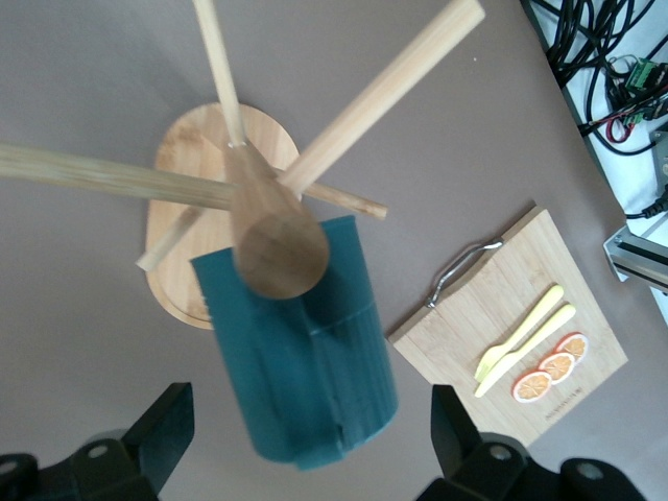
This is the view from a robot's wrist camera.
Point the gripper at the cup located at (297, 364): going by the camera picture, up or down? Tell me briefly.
Direction: up.
